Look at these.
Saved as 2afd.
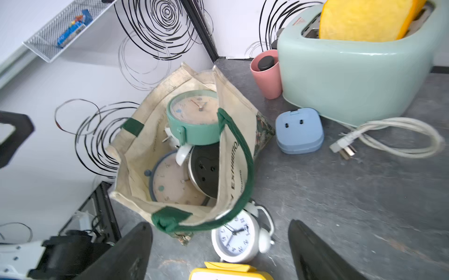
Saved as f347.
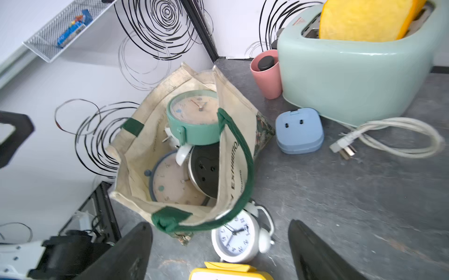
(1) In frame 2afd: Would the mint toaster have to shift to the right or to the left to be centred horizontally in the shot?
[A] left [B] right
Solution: [A] left
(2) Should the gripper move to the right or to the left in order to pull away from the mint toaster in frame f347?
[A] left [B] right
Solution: [A] left
